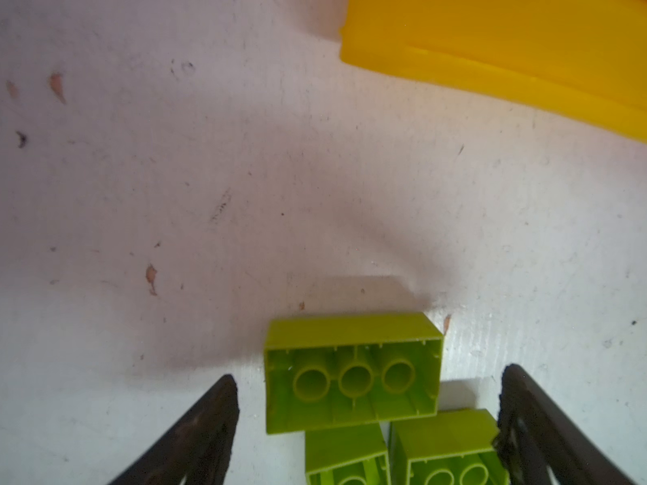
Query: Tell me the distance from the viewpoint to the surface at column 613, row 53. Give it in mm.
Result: 64mm
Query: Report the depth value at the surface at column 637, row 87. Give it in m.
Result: 0.069m
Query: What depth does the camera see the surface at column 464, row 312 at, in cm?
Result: 12.0cm
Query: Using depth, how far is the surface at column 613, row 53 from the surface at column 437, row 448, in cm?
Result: 13.7cm
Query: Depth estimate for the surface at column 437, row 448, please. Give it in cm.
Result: 11.0cm
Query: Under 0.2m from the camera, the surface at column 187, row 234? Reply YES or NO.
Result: YES
